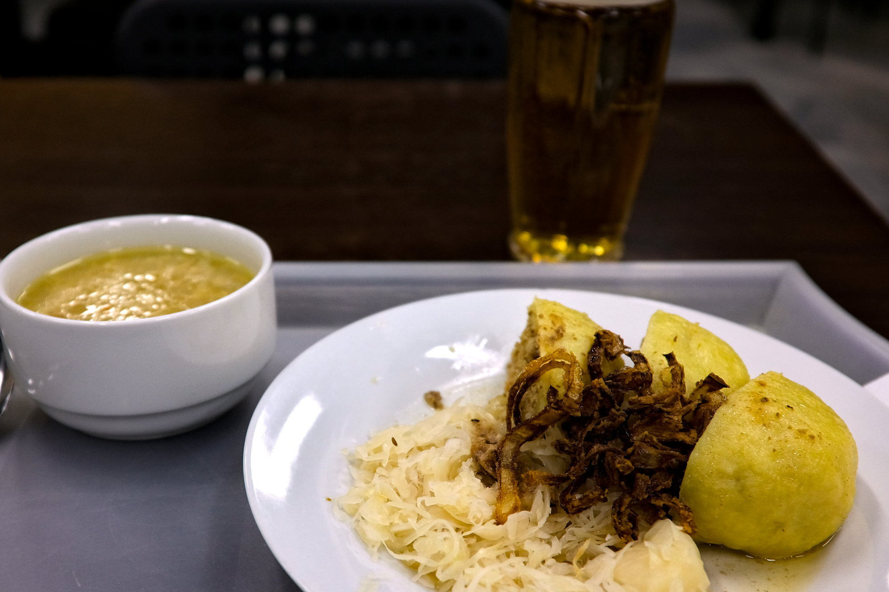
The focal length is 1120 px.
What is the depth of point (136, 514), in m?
0.455
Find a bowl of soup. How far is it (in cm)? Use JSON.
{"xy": [138, 321], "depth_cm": 44.7}
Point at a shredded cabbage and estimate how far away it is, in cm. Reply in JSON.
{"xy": [530, 551], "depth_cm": 42.3}
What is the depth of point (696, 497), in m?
0.421
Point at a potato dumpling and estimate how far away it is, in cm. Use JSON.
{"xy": [771, 471], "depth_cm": 41.3}
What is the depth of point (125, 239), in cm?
53.1
